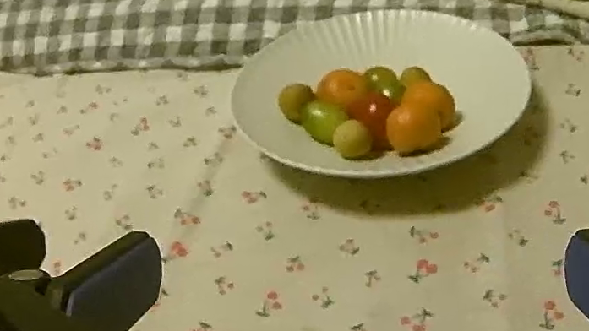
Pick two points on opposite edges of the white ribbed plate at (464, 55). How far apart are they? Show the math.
Real span ≈ 21.0 cm
Opposite edges: (232, 112), (529, 75)
Span in pixels = √((529 - 232)² + (112 - 75)²) = 299 px
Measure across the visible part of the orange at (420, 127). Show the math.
Real span ≈ 3.5 cm
Opposite edges: (385, 127), (441, 127)
Span in pixels = 441 - 385 = 56 px
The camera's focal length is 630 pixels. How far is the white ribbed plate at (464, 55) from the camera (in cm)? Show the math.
Distance from the camera = focal length × real span / span in pixels = 630 × 21.0 / 299 = 44.2 cm
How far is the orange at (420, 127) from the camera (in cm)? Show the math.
Distance from the camera = focal length × real span / span in pixels = 630 × 3.5 / 56 = 39.4 cm
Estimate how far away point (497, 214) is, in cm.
37.5
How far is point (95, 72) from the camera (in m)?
0.571
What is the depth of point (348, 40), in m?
0.523
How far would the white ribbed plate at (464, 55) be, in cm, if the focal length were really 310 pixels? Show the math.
Distance from the camera = focal length × real span / span in pixels = 310 × 21.0 / 299 = 21.8 cm
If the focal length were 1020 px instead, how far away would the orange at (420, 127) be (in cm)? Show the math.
Distance from the camera = focal length × real span / span in pixels = 1020 × 3.5 / 56 = 63.8 cm
